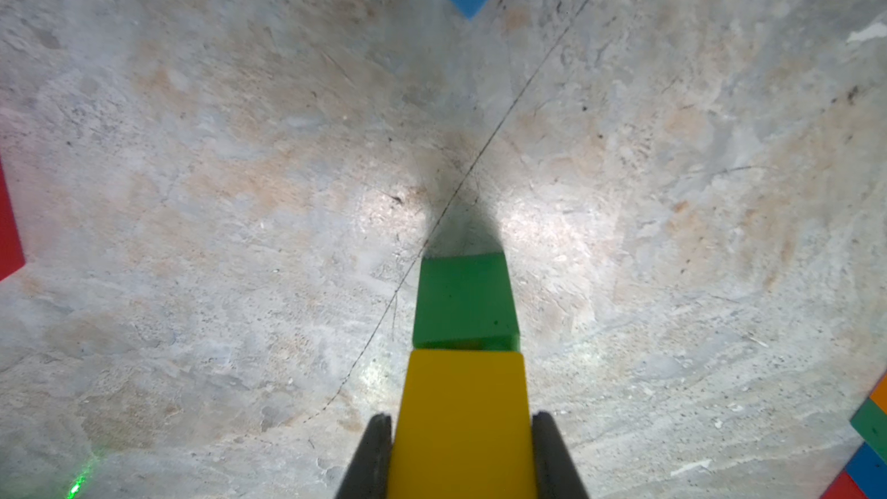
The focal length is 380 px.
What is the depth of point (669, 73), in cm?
11.5
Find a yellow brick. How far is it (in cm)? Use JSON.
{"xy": [463, 486], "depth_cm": 7.8}
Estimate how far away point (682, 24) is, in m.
0.11
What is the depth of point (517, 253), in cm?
14.4
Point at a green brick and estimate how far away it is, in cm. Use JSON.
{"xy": [467, 318], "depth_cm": 11.9}
